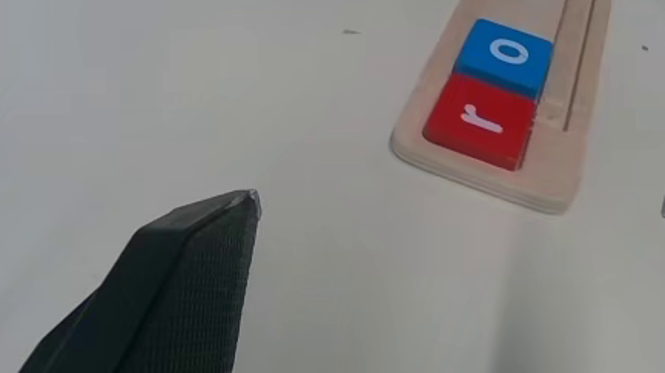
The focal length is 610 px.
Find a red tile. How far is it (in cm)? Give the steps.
Position in the image: (481, 120)
Opposite edges: (436, 104), (527, 137)
Size in pixels = sqrt((527 - 436)^2 + (137 - 104)^2) = 97 px
True size: about 3.2 cm
Distance from the camera = focal length * true size / size in pixels = 610 * 3.2 / 97 = 20.1 cm
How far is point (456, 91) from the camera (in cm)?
21.3
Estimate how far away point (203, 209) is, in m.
0.089
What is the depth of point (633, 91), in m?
0.243
